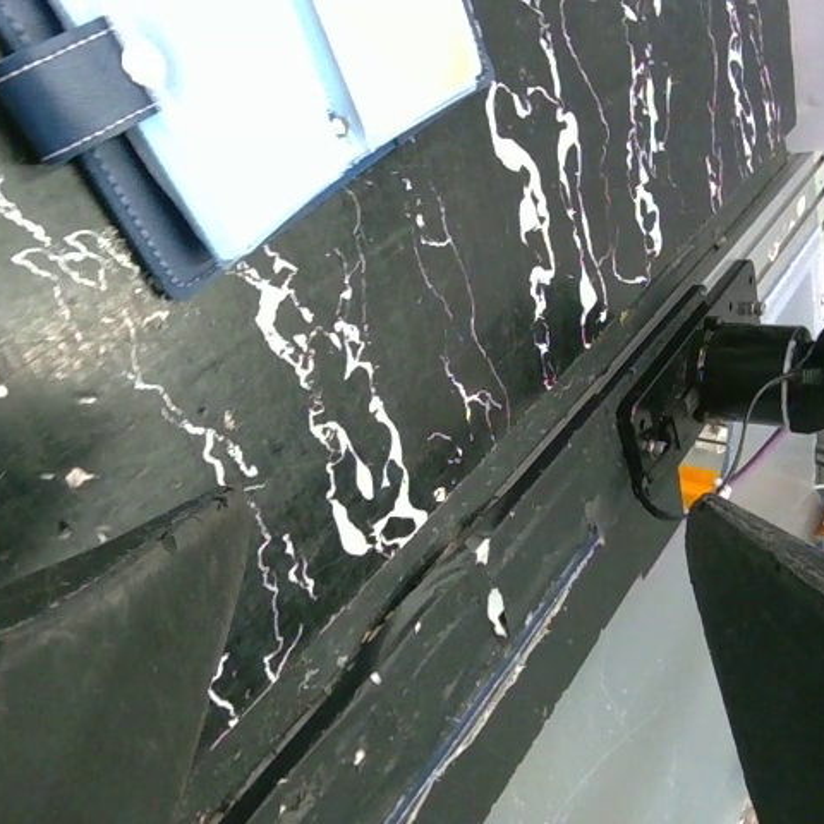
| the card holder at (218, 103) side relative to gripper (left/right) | Left. |
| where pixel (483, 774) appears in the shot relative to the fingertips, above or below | Below. |
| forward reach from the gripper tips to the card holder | 3.9 inches. |
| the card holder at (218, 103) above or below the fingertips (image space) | Above. |
